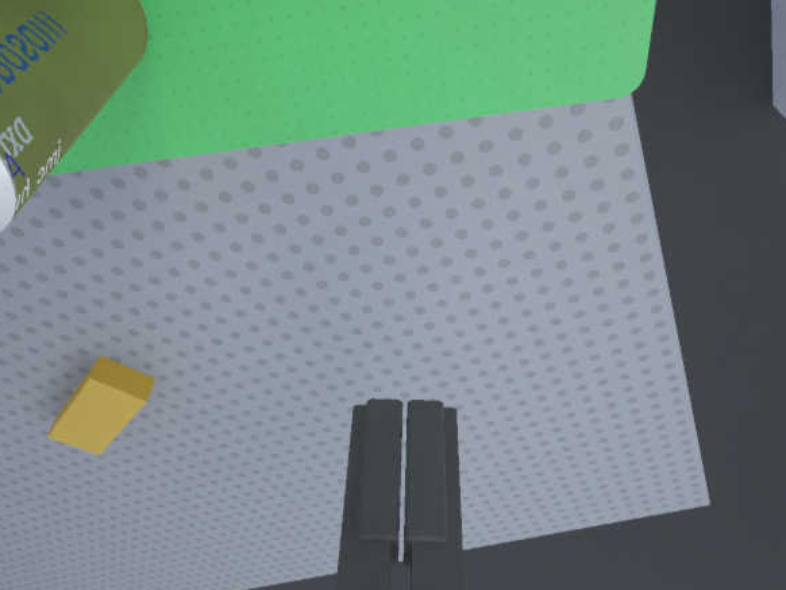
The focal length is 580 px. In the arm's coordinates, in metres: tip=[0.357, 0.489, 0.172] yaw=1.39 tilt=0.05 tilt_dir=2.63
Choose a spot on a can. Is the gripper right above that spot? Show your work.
Can: at (39, 91)
Where the gripper would land: (407, 17)
Error right in the picture ≈ -0.113 m
Error up in the picture ≈ 0.009 m, after correcting for the viewing angle (in raw pixels, the point is below the landing spot)
Picture right, in the arm's axes = (cos(yaw), sin(yaw)) = (cos(1.39), sin(1.39)) = (0.180, 0.984)
Picture up, in the arm's axes = (-sin(yaw), cos(yaw)) = (-0.984, 0.180)
Move = error right × picture right + error up × picture up = -0.113 × (0.180, 0.984) + 0.009 × (-0.984, 0.180) = (-0.029, -0.110) m
Target = tip + move = (0.357, 0.489) + (-0.029, -0.110) = (0.328, 0.379) m
Length of the move = √((-0.029)² + (-0.110)²) = 0.114 m
Lined up (within 0.02 m)? 0.114 ≥ 0.02, so no
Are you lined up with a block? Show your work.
Block: at (101, 405)
Where the gripper would land: (407, 17)
Error right in the picture ≈ -0.219 m
Error up in the picture ≈ -0.260 m
Picture right, in the arm's axes = (cos(yaw), sin(yaw)) = (cos(1.39), sin(1.39)) = (0.180, 0.984)
Picture up, in the arm's axes = (-sin(yaw), cos(yaw)) = (-0.984, 0.180)
Move = error right × picture right + error up × picture up = -0.219 × (0.180, 0.984) + (-0.260) × (-0.984, 0.180) = (0.216, -0.262) m
Target = tip + move = (0.357, 0.489) + (0.216, -0.262) = (0.573, 0.227) m
Length of the move = √(0.216² + (-0.262)²) = 0.340 m
Lined up (within 0.02 m)? 0.340 ≥ 0.02, so no
